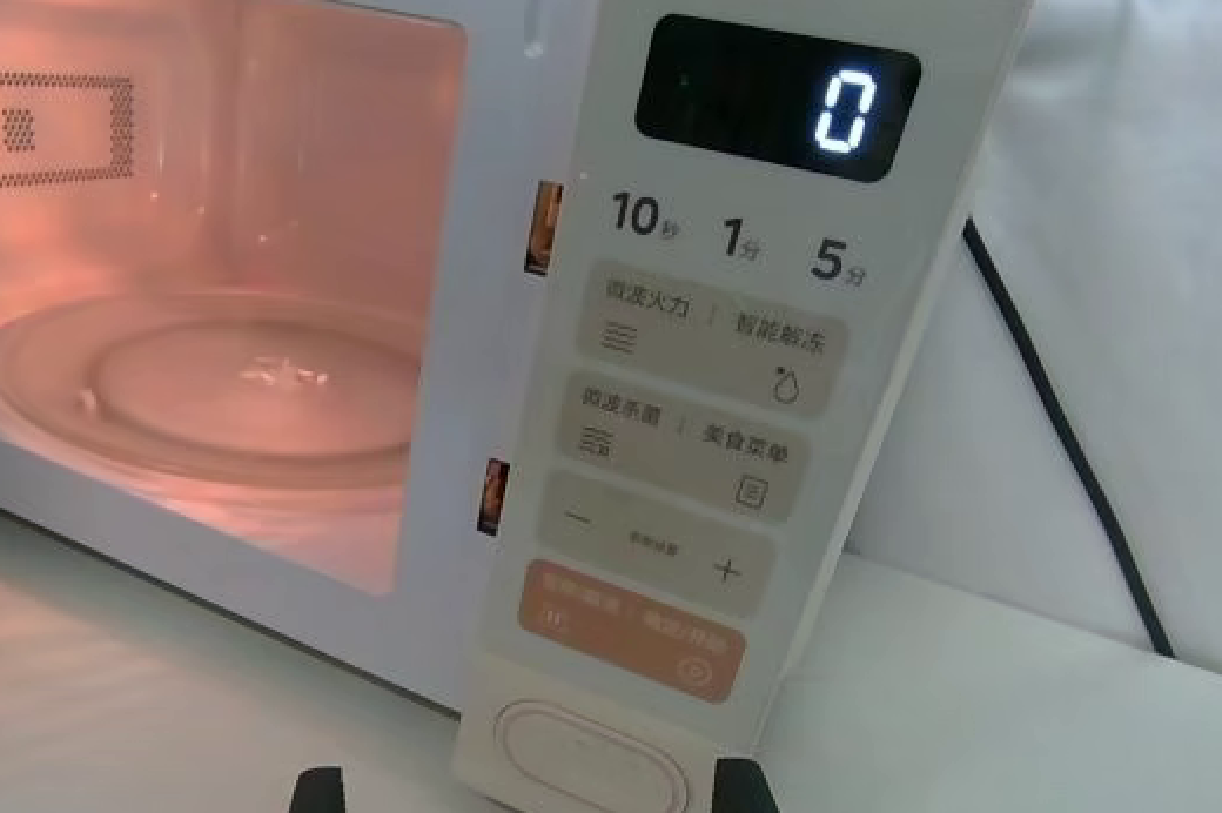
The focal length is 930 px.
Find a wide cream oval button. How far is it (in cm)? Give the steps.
Position in the image: (558, 748)
Edge pixels: (496, 721), (685, 804)
Size in the image = √((685 - 496)² + (804 - 721)²) = 206 px
Actual size ≈ 5.7 cm
Depth = focal length × actual size / size in the image = 930 × 5.7 / 206 = 25.7 cm
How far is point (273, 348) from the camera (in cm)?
49.2
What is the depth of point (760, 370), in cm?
20.4
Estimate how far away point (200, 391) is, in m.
0.429
